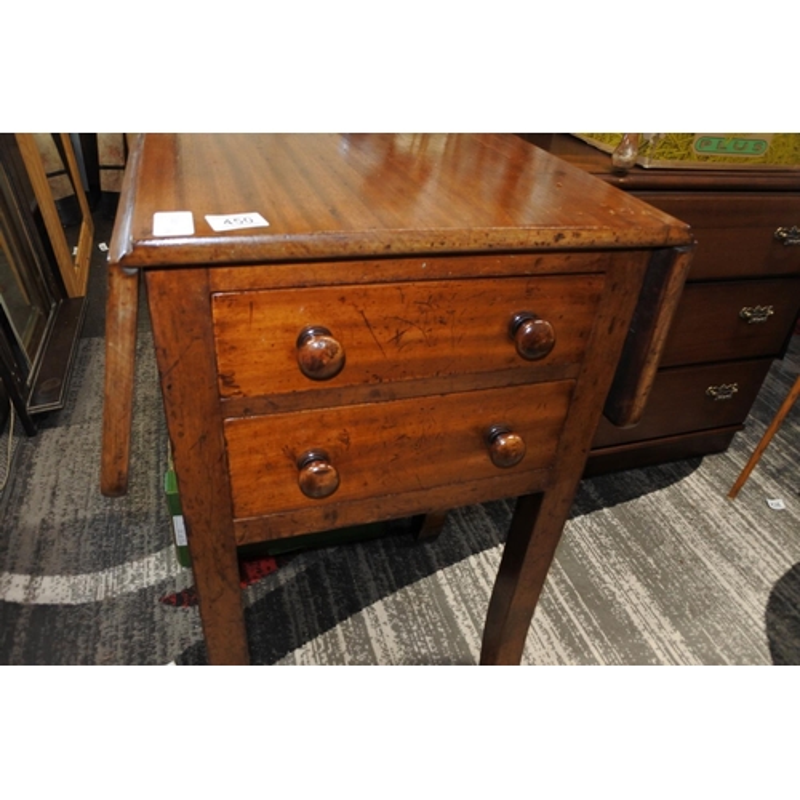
the white paper label near (x=236, y=221) estimated length	48 millimeters.
real length of the wooden drawer near (x=396, y=330)	346 millimeters.
the wooden drawer near (x=396, y=330) distance to camera	820 millimeters.
